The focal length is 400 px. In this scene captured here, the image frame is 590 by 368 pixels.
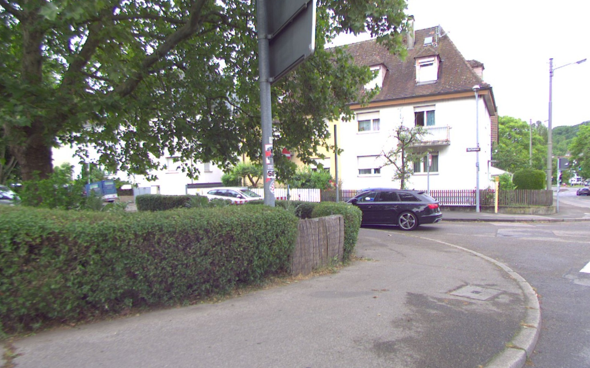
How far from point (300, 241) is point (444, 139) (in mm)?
20436

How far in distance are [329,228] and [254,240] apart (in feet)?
6.68

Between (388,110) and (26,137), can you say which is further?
(388,110)

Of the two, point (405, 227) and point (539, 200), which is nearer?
point (405, 227)

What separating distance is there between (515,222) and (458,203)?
7878 mm

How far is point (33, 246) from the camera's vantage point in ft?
11.3

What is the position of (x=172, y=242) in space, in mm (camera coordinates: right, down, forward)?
(-1289, 594, 4170)

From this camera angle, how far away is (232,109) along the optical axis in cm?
1061

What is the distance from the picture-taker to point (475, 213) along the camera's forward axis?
1961 cm

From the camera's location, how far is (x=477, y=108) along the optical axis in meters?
24.4

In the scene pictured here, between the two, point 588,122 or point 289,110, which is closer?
point 289,110

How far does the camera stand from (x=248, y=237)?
4.98 metres

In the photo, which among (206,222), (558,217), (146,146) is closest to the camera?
(206,222)

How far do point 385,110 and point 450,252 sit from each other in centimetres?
1929

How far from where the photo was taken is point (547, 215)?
19.0 meters

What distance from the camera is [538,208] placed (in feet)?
66.5

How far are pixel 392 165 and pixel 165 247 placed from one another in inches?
946

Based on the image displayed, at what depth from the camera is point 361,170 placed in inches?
1112

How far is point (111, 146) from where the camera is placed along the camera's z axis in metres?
12.4

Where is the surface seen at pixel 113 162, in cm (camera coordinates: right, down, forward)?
(-546, -62, 1185)

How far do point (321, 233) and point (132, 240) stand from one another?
11.1ft

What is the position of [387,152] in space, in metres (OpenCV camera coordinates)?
(6.12, -2.02, 26.93)

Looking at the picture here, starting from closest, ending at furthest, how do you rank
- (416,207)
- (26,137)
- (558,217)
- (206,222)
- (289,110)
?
(206,222), (26,137), (289,110), (416,207), (558,217)
